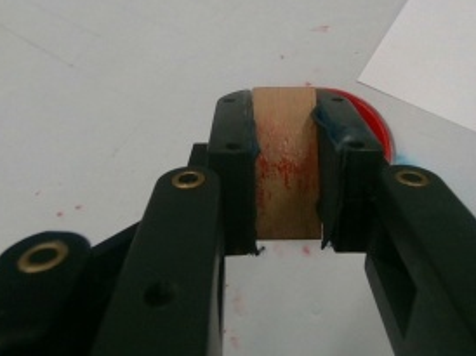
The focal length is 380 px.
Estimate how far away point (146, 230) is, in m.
0.064
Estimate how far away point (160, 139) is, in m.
0.233
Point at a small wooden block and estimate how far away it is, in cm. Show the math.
Location: (287, 167)
Edge pixels: (284, 89), (288, 238)
Apparent size = sqrt((288 - 284)^2 + (238 - 89)^2) = 149 px
Real size ≈ 4.1 cm
Depth = focal length * real size / apparent size = 380 * 4.1 / 149 = 10.5 cm
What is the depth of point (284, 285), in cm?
18.4
